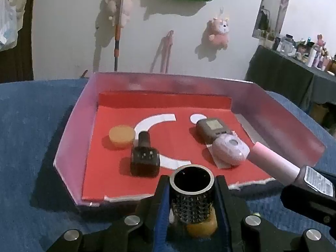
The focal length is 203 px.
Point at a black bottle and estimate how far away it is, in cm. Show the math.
Location: (144, 157)
Edge pixels: (131, 153), (159, 155)
Apparent size = sqrt((159 - 131)**2 + (155 - 153)**2) = 28 px
Real size ~ 3.3 cm
Distance = focal length * real size / apparent size = 203 * 3.3 / 28 = 23.9 cm
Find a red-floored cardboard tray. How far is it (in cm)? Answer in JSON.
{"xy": [284, 114], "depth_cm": 32.1}
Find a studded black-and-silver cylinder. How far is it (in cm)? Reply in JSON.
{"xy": [191, 198], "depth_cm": 10.5}
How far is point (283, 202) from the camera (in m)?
0.12
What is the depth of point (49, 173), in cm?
19.7
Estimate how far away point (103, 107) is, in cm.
33.2
